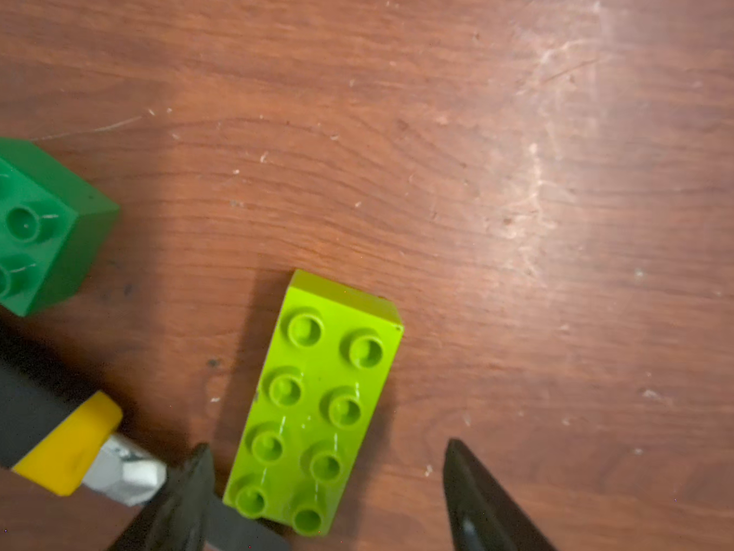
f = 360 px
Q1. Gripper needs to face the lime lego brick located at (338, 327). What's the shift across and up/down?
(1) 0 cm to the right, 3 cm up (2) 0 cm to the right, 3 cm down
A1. 1

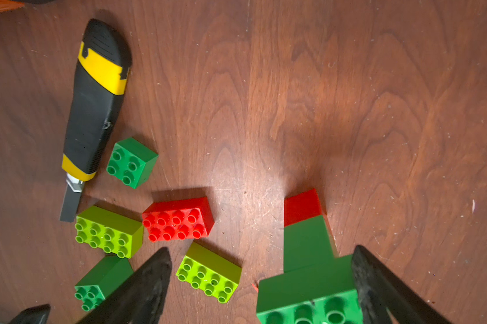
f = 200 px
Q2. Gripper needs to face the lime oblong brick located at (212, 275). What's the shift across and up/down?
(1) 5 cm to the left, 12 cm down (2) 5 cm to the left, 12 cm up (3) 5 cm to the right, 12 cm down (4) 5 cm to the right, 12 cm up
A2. 1

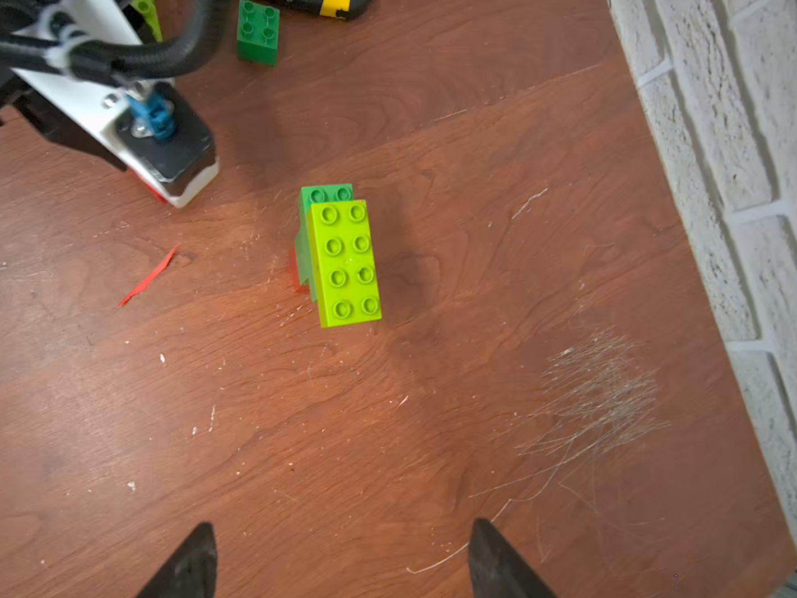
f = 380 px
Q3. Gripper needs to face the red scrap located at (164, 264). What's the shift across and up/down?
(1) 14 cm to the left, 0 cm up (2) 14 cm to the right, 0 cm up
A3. 1

